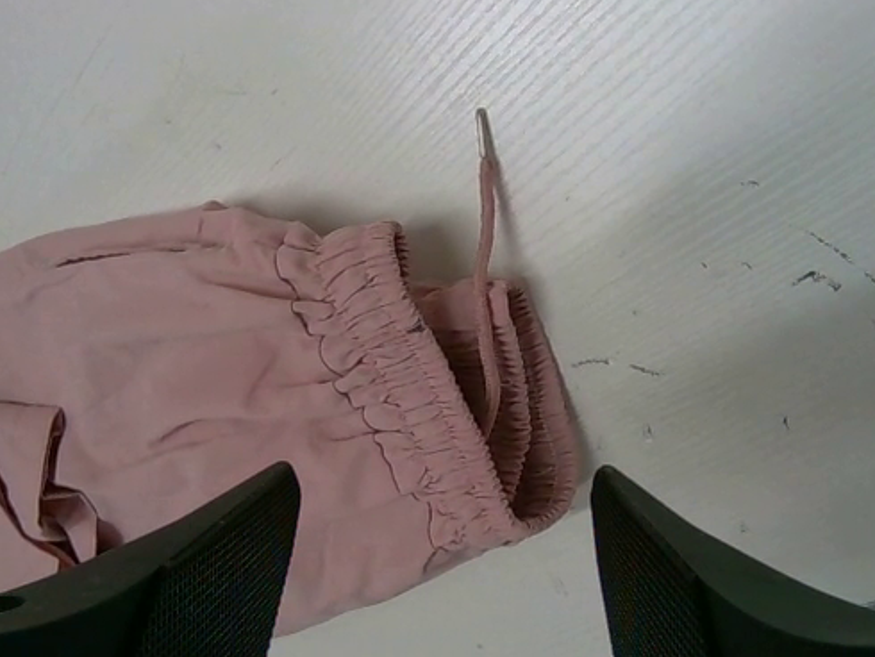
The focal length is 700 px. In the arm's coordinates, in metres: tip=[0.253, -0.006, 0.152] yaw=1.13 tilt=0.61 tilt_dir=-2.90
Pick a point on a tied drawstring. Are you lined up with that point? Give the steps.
Tied drawstring: pixel (493, 386)
Going straight down, the gripper lands at: (606, 300)
Error right in the image ≈ -0.034 m
Error up in the image ≈ -0.031 m
Image right, in the arm's axes = (cos(yaw), sin(yaw)) = (cos(1.13), sin(1.13)) = (0.427, 0.904)
Image up, in the arm's axes = (-sin(yaw), cos(yaw)) = (-0.904, 0.427)
Move = error right * image right + error up * image up = -0.034 * (0.427, 0.904) + (-0.031) * (-0.904, 0.427) = (0.014, -0.044) m
New position = tip + move = (0.253, -0.006) + (0.014, -0.044) = (0.267, -0.050) m
Distance to move = sqrt(0.014^2 + (-0.044)^2) = 0.046 m
Lined up (within 0.02 m)? 0.046 >= 0.02, so no
